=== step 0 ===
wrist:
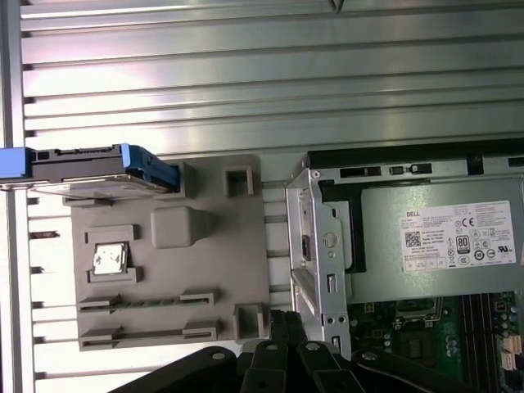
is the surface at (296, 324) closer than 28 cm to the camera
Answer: yep
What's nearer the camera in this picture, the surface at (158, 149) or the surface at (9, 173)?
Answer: the surface at (9, 173)
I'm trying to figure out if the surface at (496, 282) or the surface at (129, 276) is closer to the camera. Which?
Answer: the surface at (496, 282)
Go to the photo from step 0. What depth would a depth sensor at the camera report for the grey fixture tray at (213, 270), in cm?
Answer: 36.5 cm
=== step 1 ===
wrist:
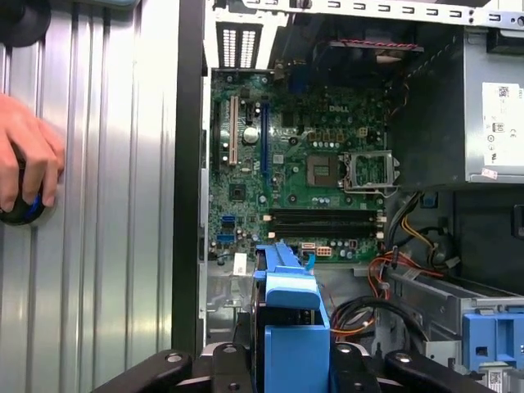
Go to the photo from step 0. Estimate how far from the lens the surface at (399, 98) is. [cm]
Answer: 38.5 cm
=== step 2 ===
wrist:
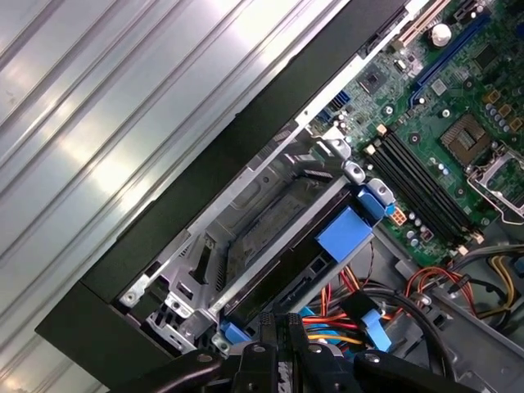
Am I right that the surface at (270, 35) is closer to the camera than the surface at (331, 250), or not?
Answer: nope
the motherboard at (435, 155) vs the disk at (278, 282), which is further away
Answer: the motherboard
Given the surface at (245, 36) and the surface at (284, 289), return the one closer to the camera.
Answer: the surface at (284, 289)
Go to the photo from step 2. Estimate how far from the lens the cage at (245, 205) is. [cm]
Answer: 32.9 cm
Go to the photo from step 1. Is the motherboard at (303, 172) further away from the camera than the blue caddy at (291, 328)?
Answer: yep
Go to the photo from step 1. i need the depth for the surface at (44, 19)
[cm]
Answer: 41.1 cm
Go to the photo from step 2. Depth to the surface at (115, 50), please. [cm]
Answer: 30.5 cm
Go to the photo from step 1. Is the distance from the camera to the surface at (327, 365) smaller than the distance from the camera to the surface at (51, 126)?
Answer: yep
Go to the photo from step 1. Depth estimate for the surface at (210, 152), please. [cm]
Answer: 40.8 cm
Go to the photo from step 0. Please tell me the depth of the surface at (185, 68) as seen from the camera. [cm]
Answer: 38.3 cm
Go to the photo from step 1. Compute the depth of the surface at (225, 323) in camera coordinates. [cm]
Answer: 42.2 cm
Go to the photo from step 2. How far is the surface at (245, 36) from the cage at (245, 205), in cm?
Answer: 16.5 cm
